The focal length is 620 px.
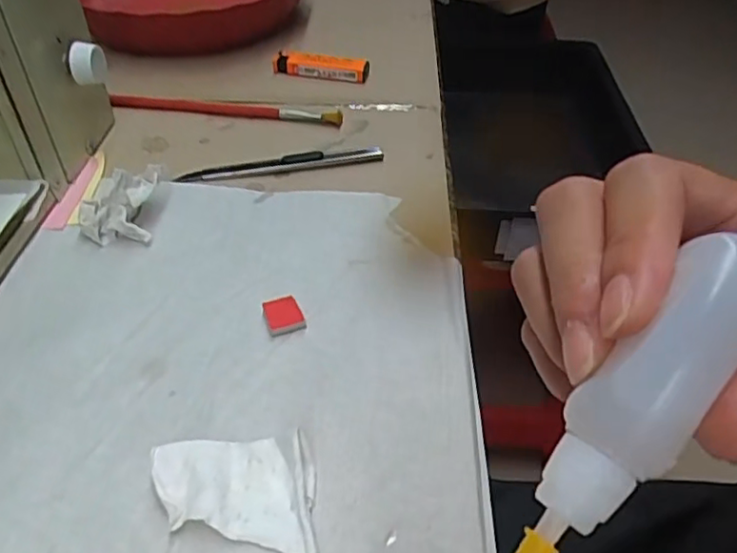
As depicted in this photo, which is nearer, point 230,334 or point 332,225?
point 230,334

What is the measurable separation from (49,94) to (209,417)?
24.2 centimetres

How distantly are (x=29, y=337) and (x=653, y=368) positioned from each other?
11.76 inches

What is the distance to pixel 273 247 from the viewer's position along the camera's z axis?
37.0 centimetres

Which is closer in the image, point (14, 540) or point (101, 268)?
point (14, 540)

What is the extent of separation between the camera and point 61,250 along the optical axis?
1.199 ft

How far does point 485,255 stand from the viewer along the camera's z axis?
0.71m

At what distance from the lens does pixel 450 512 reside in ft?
0.82

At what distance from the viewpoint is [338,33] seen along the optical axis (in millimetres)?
871

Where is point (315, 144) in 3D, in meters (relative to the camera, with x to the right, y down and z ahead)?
(-0.040, -0.100, 0.474)

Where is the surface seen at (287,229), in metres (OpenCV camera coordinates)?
(-0.050, -0.029, 0.382)

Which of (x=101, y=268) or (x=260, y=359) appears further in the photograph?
(x=101, y=268)

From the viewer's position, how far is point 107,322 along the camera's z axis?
12.80 inches

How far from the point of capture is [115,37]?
54.3cm

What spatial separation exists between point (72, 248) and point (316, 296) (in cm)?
15.0

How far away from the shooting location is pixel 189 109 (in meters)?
0.49

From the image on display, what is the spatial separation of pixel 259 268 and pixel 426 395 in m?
0.13

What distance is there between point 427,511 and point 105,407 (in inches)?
6.05

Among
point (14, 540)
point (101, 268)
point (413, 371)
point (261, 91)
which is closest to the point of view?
point (14, 540)

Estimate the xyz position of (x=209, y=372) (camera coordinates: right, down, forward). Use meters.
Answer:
(-0.077, 0.047, 0.303)

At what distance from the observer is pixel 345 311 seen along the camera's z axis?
13.11 inches

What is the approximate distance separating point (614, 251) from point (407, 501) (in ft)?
0.52

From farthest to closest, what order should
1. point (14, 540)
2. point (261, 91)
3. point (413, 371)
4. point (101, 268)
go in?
point (261, 91)
point (101, 268)
point (413, 371)
point (14, 540)
